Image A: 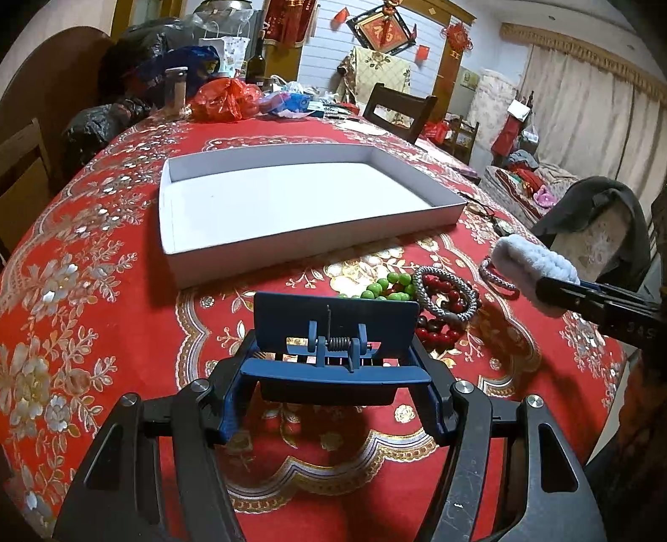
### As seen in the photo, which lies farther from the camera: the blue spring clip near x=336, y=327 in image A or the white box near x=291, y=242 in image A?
white box

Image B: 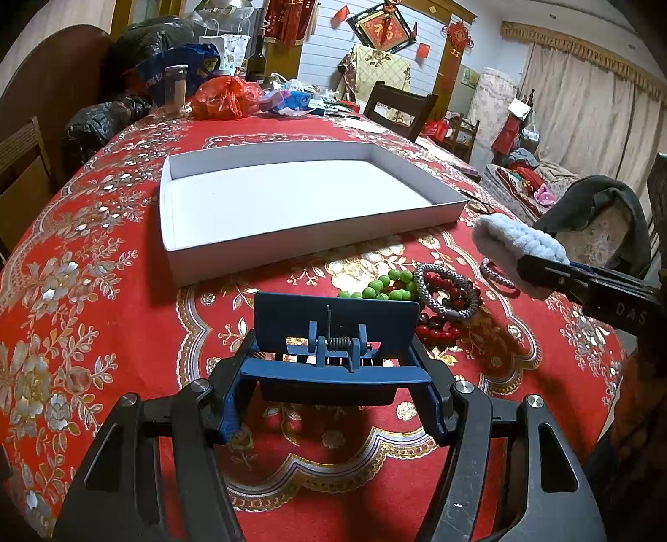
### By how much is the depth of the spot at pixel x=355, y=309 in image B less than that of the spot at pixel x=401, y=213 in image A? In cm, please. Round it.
14

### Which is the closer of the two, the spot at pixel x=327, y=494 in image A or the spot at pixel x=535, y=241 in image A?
spot at pixel x=327, y=494 in image A

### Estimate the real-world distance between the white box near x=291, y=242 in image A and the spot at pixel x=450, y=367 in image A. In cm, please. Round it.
14

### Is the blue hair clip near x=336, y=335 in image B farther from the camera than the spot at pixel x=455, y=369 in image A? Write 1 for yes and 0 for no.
0

